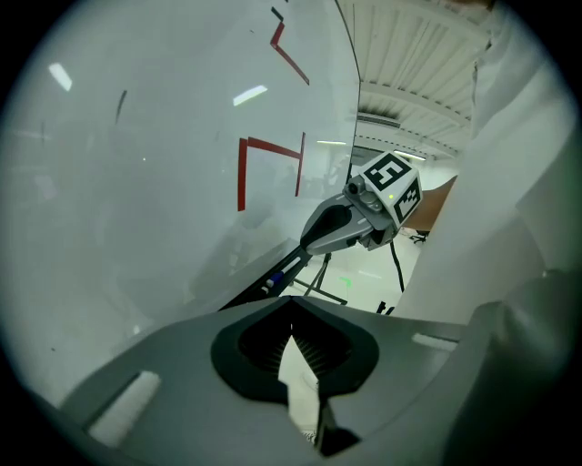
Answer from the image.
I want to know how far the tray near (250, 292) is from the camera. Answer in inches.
It's roughly 8.2 in from the lens.

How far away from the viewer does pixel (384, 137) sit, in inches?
140.9 in or so.

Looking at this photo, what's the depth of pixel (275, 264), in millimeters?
The camera is 276 mm from pixel (275, 264).

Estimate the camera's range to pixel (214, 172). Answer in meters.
Depth: 0.110 m.

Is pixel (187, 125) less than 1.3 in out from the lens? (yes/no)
no

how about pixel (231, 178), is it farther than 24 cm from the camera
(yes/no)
no

